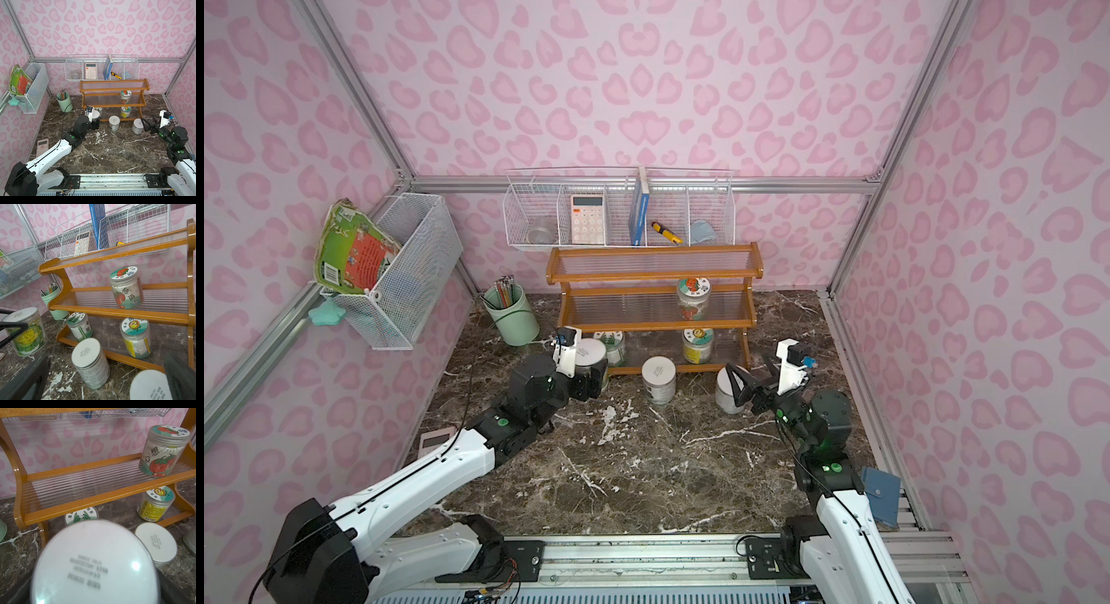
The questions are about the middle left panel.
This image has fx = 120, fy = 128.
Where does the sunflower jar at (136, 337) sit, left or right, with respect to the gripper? Easy: right.
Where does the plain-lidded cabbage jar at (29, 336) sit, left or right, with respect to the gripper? Easy: left.
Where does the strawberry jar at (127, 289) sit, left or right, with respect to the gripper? Easy: right.
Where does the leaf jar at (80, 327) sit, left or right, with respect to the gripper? Easy: left.
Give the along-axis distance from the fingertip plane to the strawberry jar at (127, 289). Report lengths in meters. 0.211 m more.
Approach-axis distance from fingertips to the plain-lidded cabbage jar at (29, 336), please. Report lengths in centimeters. 16.9 cm in the pointing direction.
